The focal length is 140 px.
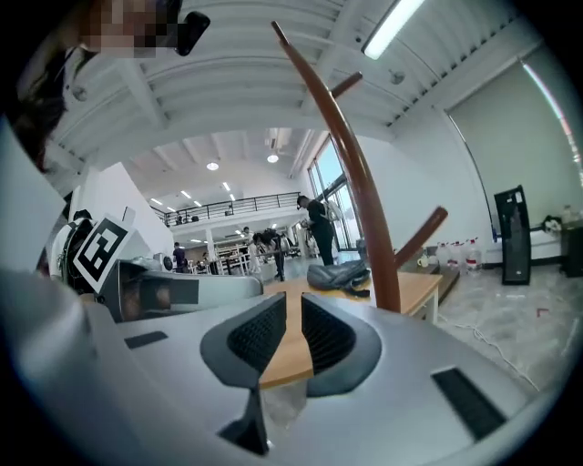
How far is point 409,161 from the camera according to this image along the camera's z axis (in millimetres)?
1999

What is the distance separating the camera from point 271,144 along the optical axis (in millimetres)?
5156

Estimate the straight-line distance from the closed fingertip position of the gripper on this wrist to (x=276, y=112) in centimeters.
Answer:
217.0

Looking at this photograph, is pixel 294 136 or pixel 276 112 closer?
pixel 276 112

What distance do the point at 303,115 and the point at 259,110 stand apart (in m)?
0.622

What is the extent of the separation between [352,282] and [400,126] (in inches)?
122.20

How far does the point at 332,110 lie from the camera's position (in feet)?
0.564

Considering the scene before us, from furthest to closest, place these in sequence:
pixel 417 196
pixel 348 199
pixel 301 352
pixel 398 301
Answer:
pixel 348 199
pixel 417 196
pixel 301 352
pixel 398 301

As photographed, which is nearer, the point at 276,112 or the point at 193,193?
the point at 276,112

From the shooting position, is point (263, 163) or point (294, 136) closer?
point (294, 136)

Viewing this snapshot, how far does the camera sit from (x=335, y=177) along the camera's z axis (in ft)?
16.447

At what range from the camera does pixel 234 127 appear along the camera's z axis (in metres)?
1.465

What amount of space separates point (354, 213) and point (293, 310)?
14.415 feet

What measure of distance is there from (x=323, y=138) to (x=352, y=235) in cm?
400.7

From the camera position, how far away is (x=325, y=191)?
229.09 inches

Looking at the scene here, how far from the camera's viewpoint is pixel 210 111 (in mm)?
1264

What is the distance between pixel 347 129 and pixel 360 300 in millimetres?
672

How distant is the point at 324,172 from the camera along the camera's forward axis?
223.22 inches

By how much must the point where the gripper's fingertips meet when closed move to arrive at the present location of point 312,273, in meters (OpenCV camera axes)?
(0.148, 0.264, 0.856)

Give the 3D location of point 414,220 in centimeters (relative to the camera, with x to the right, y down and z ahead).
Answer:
(238.7, -17.7, 218.1)

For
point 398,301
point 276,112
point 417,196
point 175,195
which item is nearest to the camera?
point 398,301

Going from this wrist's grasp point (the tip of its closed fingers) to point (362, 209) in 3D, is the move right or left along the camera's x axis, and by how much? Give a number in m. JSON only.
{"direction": "right", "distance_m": 0.094}

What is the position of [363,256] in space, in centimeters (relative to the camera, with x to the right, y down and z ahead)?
(193.2, 72.7, 349.2)

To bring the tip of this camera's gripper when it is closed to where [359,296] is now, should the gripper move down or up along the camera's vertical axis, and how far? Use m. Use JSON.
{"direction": "down", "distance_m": 0.282}

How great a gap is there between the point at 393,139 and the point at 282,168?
6.105 meters

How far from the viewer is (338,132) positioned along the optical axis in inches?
6.71

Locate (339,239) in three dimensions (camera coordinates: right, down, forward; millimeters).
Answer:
(1929, 425, 5596)
